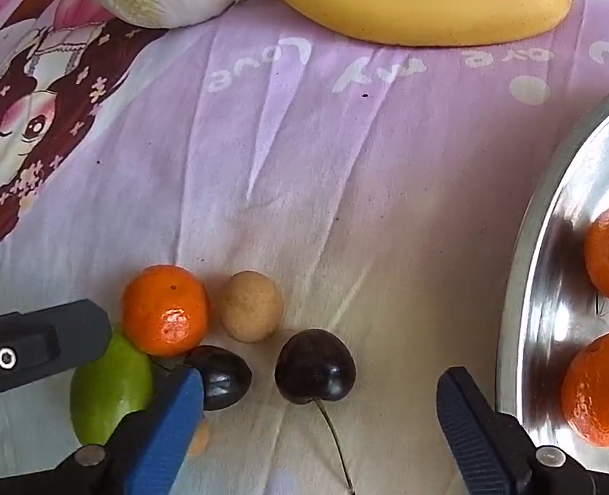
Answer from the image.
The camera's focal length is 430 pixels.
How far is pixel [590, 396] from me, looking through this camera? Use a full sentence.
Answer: Seen from the camera, pixel [590, 396] lies at a depth of 10.3 centimetres.
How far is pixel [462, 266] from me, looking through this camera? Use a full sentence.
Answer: Seen from the camera, pixel [462, 266] lies at a depth of 15.2 centimetres.
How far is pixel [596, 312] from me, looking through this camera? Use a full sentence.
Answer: Seen from the camera, pixel [596, 312] lies at a depth of 13.3 centimetres.
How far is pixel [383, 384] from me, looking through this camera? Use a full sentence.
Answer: Seen from the camera, pixel [383, 384] lies at a depth of 14.7 centimetres.
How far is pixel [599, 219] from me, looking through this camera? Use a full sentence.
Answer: Seen from the camera, pixel [599, 219] lies at a depth of 12.4 centimetres.
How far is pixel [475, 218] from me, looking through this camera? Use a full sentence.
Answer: Seen from the camera, pixel [475, 218] lies at a depth of 15.5 centimetres.
